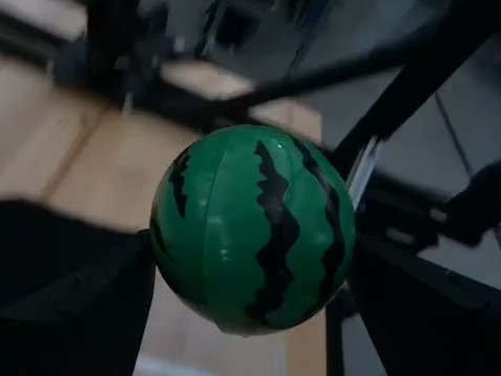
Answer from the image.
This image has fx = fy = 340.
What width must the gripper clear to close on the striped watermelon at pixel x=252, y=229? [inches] 2.2 in
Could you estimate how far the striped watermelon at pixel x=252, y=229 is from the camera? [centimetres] 8.1 cm
